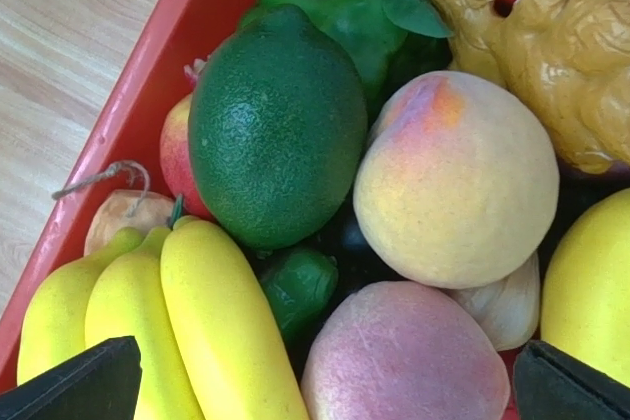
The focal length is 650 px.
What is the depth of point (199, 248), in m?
0.242
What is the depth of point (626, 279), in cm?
23.3
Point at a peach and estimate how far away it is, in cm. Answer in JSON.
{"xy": [455, 195], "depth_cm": 21.5}
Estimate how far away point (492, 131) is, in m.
0.214
